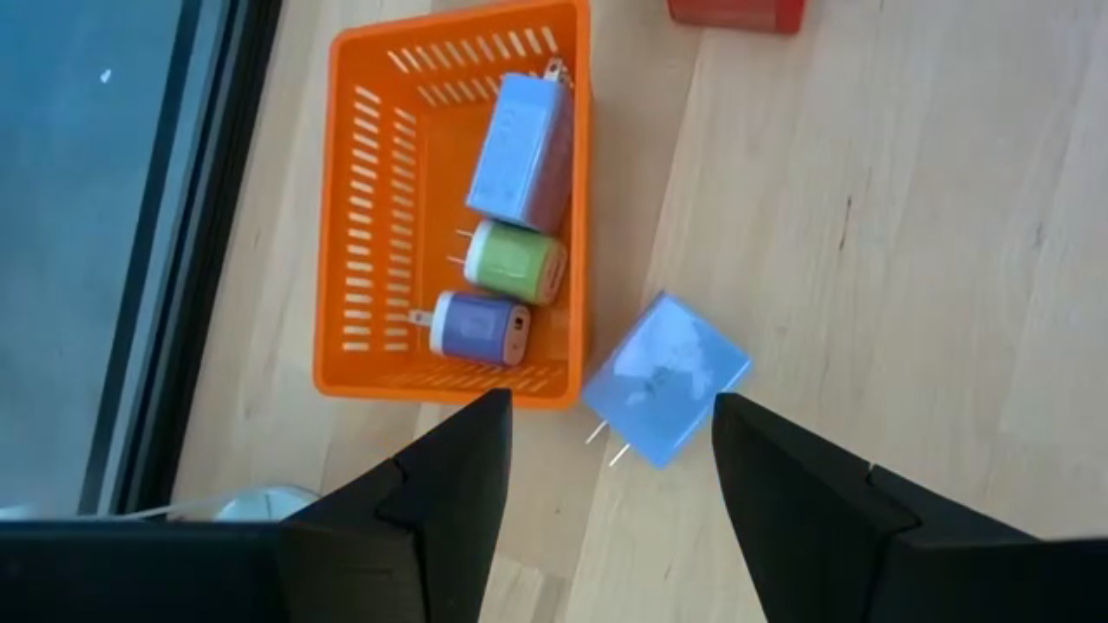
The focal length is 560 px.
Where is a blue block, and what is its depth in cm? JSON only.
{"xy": [676, 364], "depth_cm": 21.4}
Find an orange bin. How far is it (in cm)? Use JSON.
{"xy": [418, 68], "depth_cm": 24.9}
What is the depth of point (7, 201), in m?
1.71
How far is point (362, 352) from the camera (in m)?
0.25
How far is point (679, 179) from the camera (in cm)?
24.5
